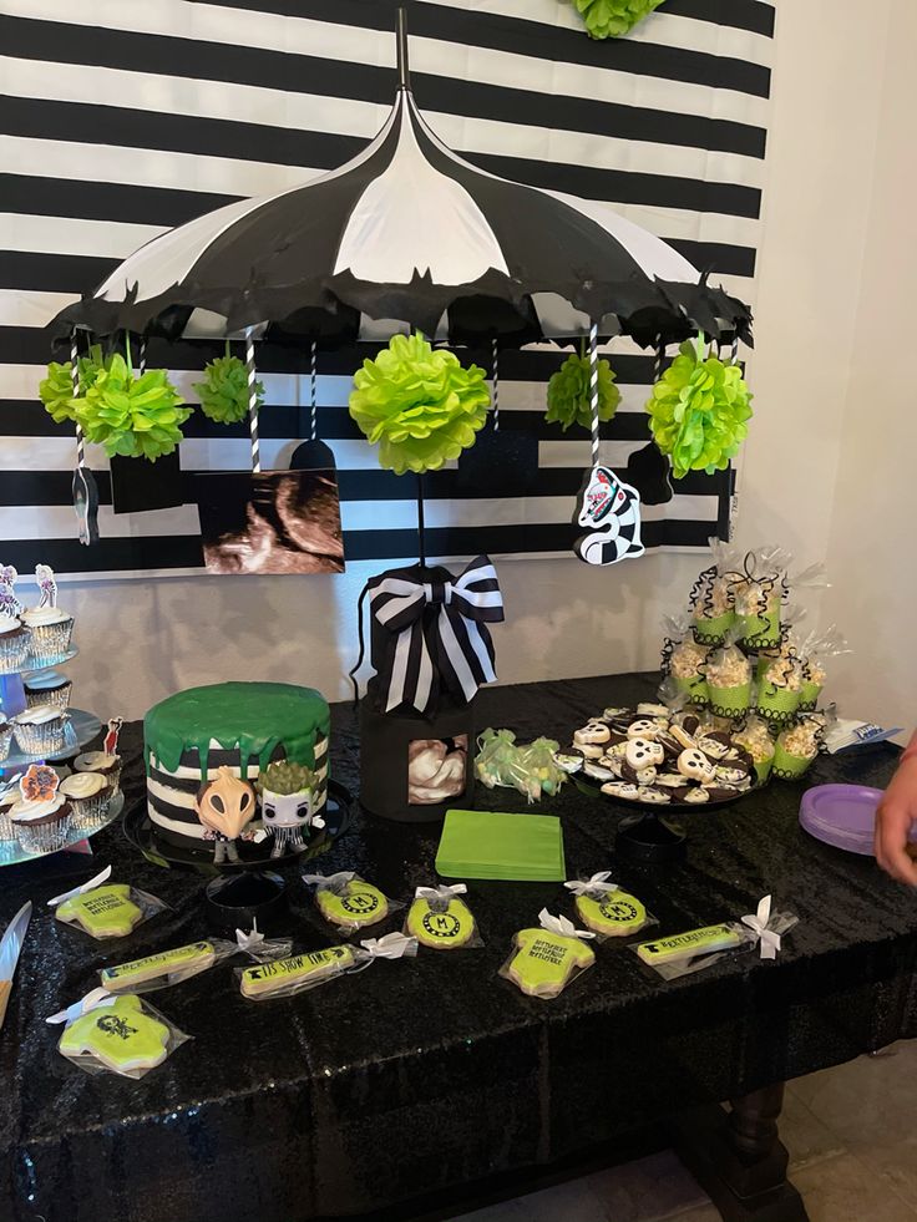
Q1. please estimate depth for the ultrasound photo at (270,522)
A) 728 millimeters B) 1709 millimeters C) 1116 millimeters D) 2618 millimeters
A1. B)

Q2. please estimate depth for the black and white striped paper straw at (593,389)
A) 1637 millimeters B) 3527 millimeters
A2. A)

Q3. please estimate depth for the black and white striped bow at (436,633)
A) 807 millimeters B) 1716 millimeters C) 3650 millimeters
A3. B)

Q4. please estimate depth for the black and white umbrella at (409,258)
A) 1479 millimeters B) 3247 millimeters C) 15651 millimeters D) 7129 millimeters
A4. A)

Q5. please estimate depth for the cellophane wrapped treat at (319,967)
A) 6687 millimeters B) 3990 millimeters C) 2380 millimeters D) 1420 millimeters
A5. D)

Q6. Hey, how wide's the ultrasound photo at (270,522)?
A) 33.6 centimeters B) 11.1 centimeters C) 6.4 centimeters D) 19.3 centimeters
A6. D)

